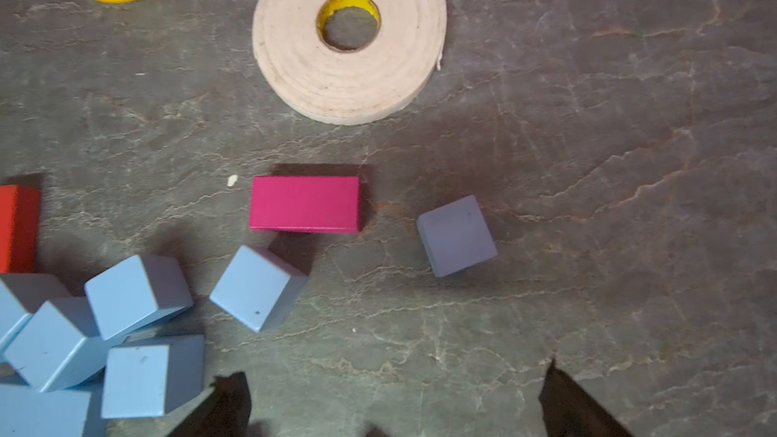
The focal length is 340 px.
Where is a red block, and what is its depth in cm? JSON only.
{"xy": [0, 224], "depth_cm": 18.9}
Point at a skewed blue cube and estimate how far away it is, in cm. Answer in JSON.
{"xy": [136, 292], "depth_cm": 16.6}
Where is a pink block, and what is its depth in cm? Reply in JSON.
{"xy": [313, 205], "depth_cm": 18.5}
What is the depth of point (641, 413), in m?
0.171
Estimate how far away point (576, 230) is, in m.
0.191
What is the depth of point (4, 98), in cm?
22.3
